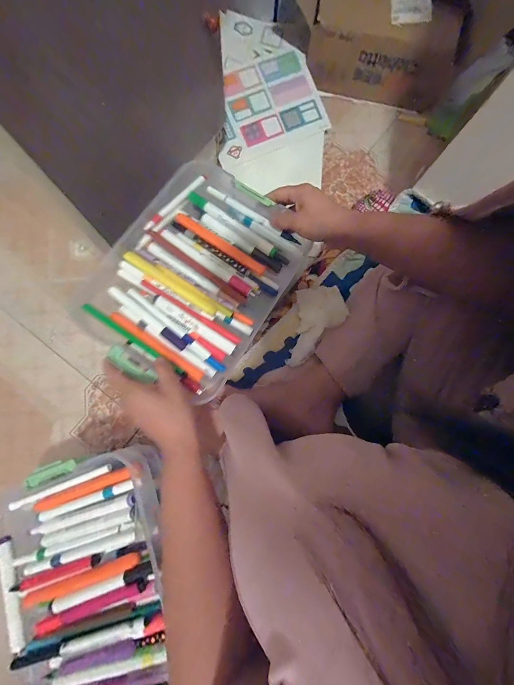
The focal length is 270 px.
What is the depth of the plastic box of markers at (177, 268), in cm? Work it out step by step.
Edges: (249, 187), (123, 373)
Real size: about 31.5 cm
Apparent size = sqrt((249 - 123)^2 + (373 - 187)^2) = 225 px
Depth = focal length * real size / apparent size = 270 * 31.5 / 225 = 37.8 cm
